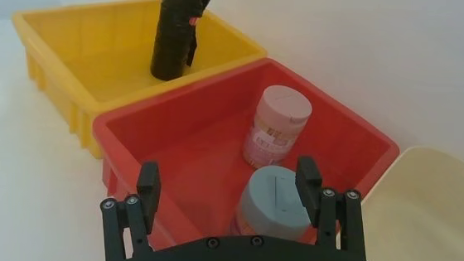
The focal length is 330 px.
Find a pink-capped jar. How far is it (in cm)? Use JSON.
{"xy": [284, 109], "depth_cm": 30.0}
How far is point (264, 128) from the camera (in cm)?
31.1
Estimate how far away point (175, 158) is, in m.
0.33
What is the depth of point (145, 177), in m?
0.16
